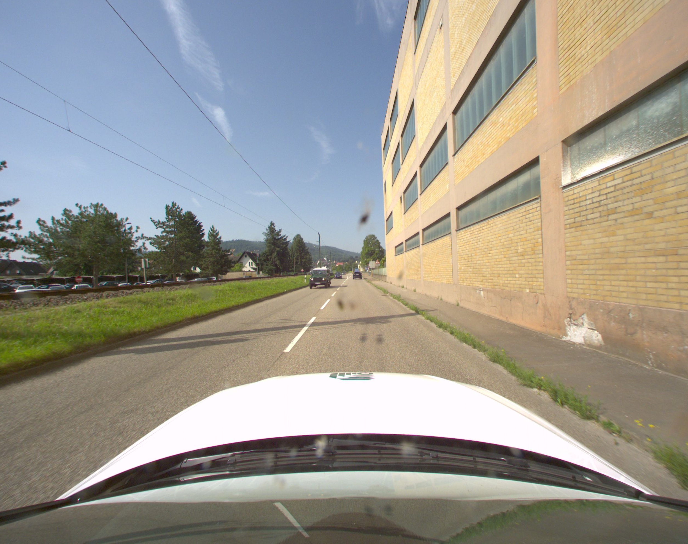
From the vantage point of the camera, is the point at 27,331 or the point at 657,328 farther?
the point at 27,331

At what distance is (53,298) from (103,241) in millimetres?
20926

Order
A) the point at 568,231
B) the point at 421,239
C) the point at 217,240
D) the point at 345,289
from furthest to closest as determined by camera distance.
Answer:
the point at 217,240 > the point at 345,289 > the point at 421,239 > the point at 568,231

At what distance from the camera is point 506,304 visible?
708 centimetres

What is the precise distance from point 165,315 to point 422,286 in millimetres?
12669

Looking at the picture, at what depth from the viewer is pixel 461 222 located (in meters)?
10.2

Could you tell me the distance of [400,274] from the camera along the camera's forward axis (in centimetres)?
2377

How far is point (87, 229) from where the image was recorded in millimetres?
24169

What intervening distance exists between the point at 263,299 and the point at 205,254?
126ft

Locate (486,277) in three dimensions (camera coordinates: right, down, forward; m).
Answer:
(4.37, 0.18, 8.12)

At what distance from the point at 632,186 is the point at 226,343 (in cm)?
765

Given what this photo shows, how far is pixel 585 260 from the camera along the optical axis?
457 cm

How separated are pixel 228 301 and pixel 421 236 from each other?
11.0 m

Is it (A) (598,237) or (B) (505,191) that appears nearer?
(A) (598,237)

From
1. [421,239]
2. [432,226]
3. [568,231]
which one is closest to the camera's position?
[568,231]

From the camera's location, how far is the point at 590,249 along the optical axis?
14.7ft

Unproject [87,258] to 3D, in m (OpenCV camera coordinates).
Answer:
(-26.45, -1.35, 27.97)

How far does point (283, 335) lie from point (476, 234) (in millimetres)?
6763

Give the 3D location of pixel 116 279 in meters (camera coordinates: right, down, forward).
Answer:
(-66.26, 2.17, 78.75)

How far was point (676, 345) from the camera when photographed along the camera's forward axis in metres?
3.30

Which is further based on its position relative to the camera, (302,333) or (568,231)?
(302,333)

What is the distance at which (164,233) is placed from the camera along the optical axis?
3800cm

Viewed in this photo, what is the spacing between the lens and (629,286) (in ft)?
12.6
